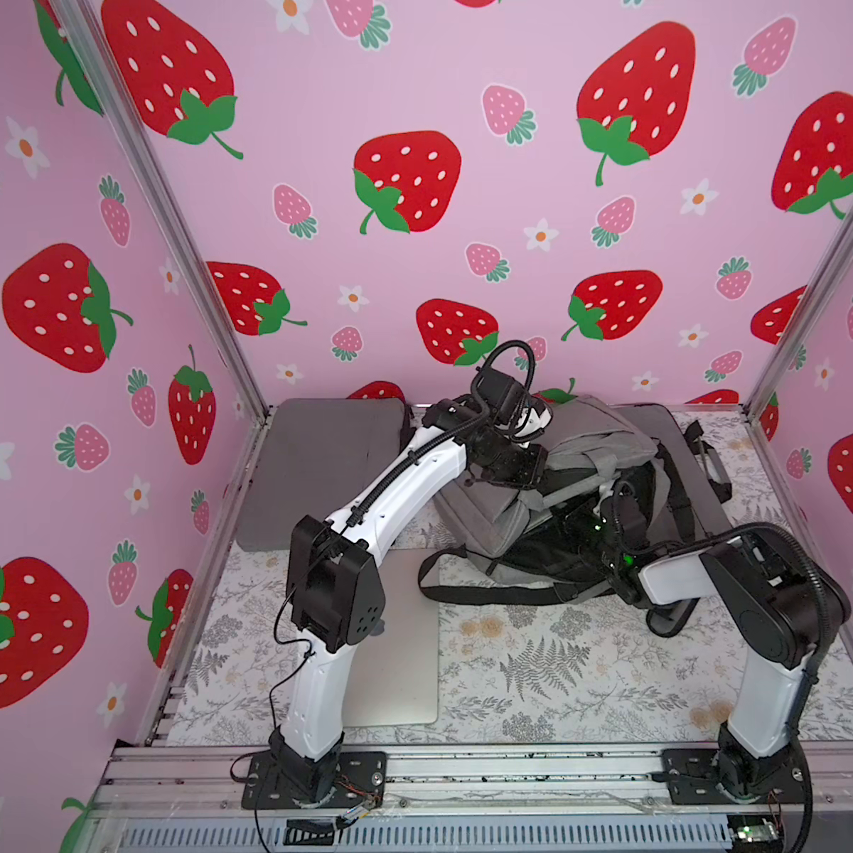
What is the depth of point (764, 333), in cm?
112.7
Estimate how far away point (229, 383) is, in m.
1.163
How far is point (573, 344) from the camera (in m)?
1.148
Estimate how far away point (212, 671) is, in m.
0.858
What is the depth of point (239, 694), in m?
0.839
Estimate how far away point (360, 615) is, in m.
0.539
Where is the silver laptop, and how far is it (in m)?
(394, 682), 0.868 m
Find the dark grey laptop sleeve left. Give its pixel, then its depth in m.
(315, 452), 1.201 m
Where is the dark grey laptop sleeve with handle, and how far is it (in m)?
(686, 502), 0.947 m
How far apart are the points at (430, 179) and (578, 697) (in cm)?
89.3
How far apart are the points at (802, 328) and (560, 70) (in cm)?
69.5
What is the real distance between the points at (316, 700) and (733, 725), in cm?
51.6
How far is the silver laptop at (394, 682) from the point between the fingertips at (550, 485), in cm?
42.0
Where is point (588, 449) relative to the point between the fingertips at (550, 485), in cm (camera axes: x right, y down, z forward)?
6.1, -5.8, -0.9
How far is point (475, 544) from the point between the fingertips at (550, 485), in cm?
16.2
